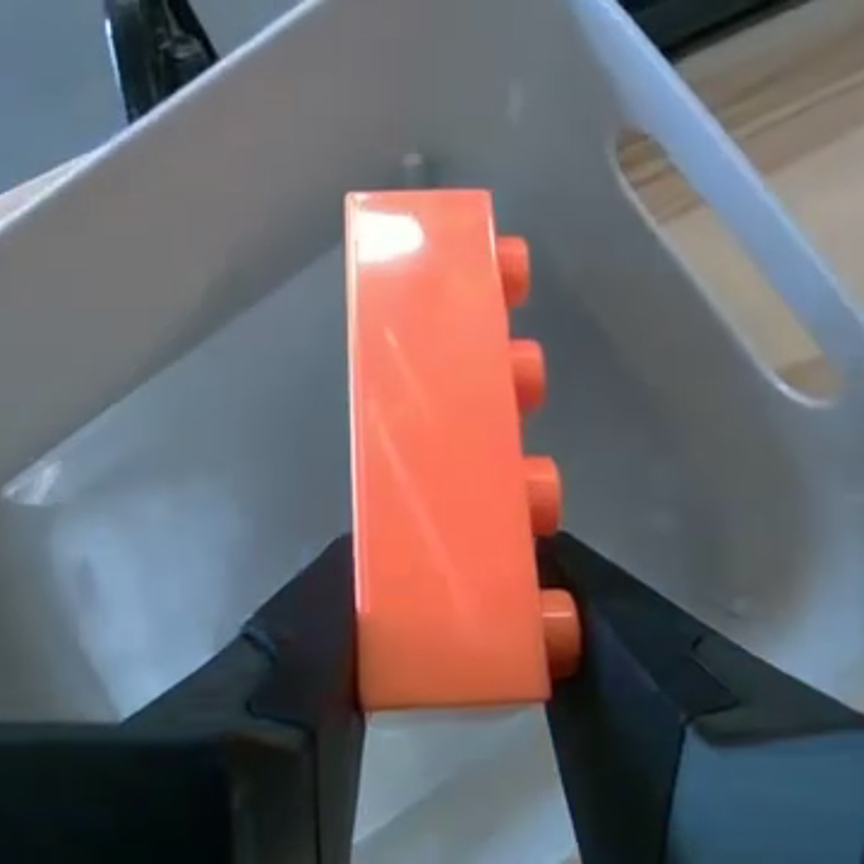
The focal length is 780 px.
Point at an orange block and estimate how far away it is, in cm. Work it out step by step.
Location: (457, 502)
Endpoints: (455, 191), (470, 705)
Size in pixels = sqrt((470 - 455)^2 + (705 - 191)^2) = 514 px
True size: about 6.4 cm
Depth = focal length * true size / size in pixels = 780 * 6.4 / 514 = 9.7 cm
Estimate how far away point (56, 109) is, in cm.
21.5
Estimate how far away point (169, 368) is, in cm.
20.0
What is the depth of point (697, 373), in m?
0.18
